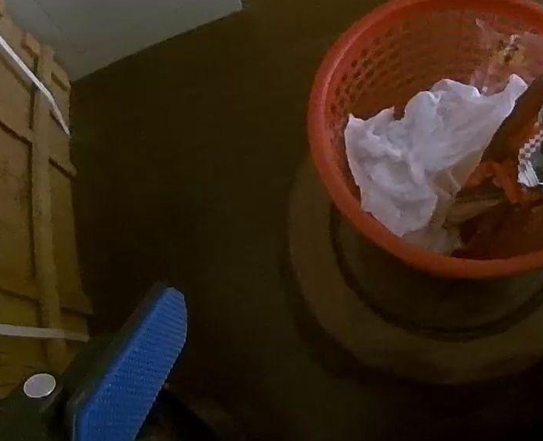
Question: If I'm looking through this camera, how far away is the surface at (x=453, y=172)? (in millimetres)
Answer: 268 mm.

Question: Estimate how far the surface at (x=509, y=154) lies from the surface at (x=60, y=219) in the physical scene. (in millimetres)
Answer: 877 mm.

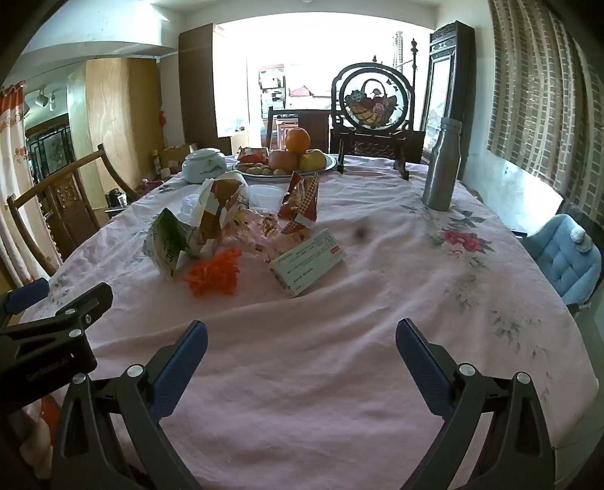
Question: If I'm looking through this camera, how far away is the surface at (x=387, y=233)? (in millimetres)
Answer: 363 mm.

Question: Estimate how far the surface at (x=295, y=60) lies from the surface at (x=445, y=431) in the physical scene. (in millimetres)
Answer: 5382 mm.

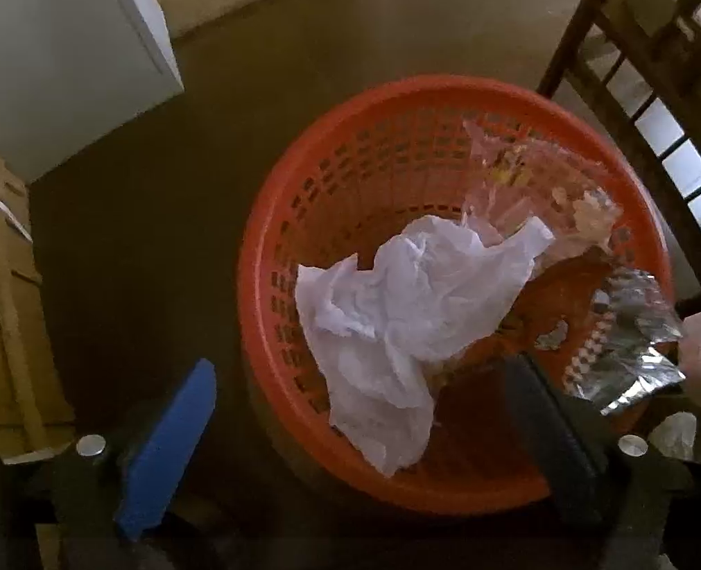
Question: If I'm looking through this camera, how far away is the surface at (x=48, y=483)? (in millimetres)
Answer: 58 mm.

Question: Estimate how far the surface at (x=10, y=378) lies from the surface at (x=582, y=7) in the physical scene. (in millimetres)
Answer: 1049 mm.

